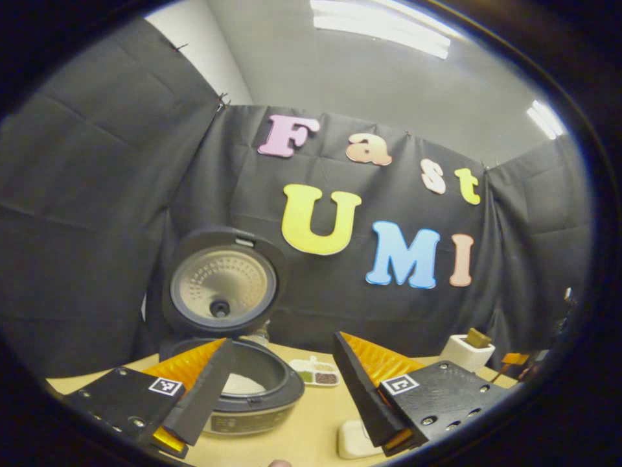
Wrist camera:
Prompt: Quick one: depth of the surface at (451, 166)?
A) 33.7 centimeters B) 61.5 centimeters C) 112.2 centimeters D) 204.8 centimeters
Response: C

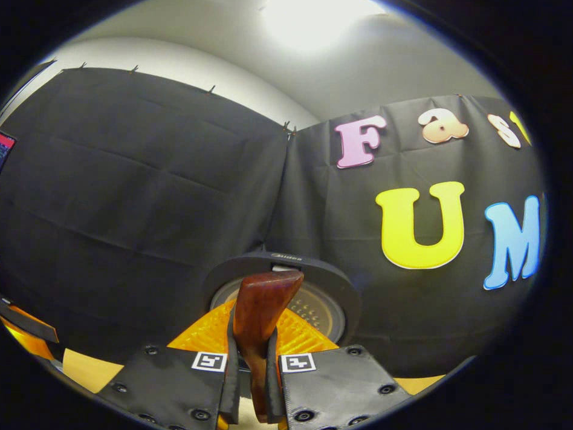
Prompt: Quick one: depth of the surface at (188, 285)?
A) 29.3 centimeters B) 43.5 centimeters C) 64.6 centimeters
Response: C

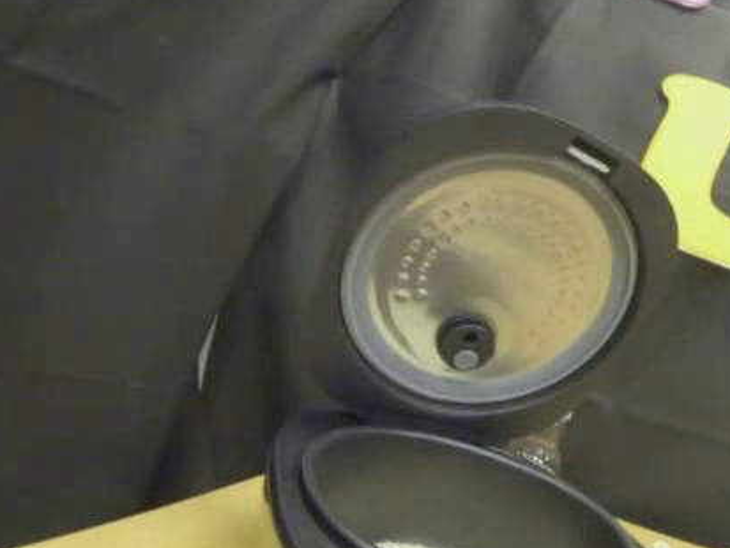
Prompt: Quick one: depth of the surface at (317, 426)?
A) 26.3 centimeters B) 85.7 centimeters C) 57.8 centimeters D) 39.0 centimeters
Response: D

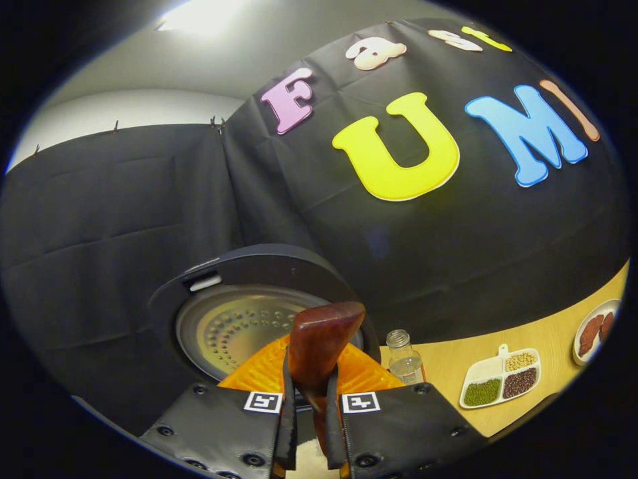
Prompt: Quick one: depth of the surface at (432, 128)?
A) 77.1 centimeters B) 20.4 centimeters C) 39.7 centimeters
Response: C

